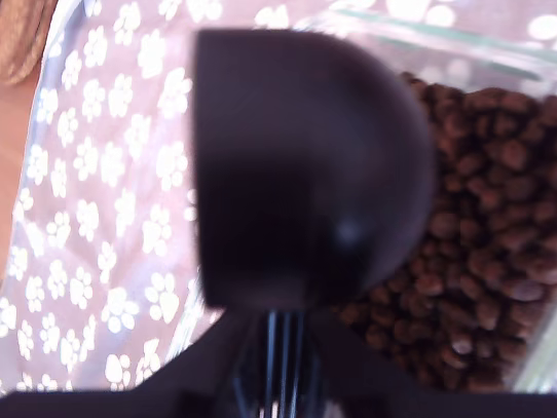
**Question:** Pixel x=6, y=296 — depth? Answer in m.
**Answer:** Close to 0.433 m.

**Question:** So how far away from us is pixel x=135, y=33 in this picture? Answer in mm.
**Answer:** Estimated at 321 mm.

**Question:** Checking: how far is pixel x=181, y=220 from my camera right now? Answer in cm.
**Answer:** The camera is 28.3 cm from pixel x=181, y=220.

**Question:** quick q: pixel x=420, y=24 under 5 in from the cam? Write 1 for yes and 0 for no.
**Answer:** 0

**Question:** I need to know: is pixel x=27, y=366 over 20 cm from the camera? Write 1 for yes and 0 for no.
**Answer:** 1

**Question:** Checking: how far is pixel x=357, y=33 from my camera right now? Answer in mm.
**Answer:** I'd say 208 mm.

